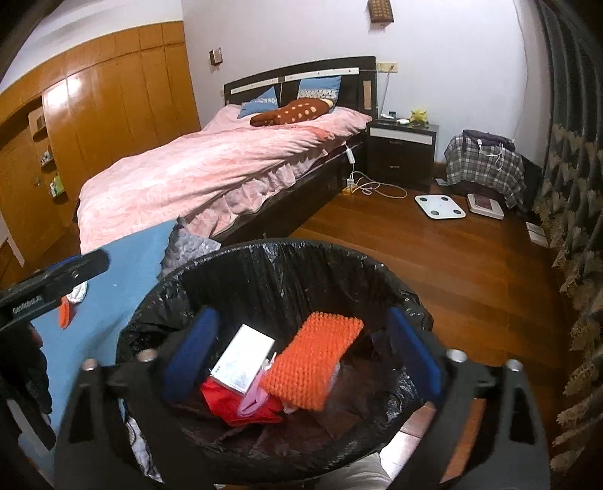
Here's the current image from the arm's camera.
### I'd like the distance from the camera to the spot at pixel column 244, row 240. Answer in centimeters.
Approximately 95.4 cm.

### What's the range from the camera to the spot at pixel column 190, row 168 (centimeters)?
Approximately 77.6 cm.

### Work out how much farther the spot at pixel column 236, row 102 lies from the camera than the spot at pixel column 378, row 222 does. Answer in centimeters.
That's about 106.3 cm.

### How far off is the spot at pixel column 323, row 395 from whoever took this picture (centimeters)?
Maybe 22.9 cm.

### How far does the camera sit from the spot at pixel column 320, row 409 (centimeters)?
Its depth is about 21.9 cm.

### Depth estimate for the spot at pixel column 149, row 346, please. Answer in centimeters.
I'd say 20.5 cm.

